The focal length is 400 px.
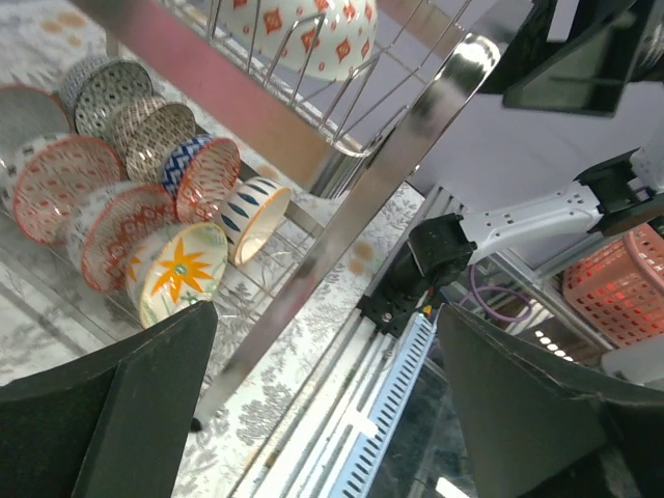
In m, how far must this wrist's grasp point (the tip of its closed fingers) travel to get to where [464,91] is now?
0.113

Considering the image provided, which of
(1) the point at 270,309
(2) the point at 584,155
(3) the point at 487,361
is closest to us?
(3) the point at 487,361

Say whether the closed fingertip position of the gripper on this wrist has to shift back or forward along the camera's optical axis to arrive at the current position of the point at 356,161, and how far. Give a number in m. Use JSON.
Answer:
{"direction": "forward", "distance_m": 0.020}

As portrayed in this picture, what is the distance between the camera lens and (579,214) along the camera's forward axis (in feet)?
1.766

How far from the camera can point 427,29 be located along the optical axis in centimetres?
34.1

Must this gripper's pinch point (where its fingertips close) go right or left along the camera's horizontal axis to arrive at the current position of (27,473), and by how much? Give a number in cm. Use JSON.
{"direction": "left", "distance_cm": 4.3}

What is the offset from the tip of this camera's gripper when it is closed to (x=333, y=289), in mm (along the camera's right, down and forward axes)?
(2, 33, 452)

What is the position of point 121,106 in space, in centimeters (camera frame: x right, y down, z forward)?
(-24.6, -17.2, 46.1)

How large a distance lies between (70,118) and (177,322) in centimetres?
44.6

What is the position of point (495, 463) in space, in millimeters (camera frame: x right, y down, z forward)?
(38, 50, 96)

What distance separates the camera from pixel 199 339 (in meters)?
0.129

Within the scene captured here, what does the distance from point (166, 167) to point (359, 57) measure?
276 mm

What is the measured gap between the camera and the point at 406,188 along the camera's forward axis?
82.3 cm

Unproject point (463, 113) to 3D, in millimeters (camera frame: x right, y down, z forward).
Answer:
(251, -276, 784)

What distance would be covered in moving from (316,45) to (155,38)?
0.093 metres

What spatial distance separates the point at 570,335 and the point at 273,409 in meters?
0.699

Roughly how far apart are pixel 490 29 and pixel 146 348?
0.202 m

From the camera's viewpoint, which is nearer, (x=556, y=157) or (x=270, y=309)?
(x=270, y=309)

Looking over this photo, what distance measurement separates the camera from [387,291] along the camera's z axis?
24.59 inches

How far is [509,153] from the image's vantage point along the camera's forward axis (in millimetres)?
784

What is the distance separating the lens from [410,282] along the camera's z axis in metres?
0.607

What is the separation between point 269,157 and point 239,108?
23 millimetres

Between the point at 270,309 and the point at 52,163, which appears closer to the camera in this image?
the point at 270,309

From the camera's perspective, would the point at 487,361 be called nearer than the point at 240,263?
Yes

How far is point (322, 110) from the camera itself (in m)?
0.831

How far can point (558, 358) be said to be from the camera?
9.0cm

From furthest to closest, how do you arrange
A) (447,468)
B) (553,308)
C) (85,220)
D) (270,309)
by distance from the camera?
(553,308) → (447,468) → (85,220) → (270,309)
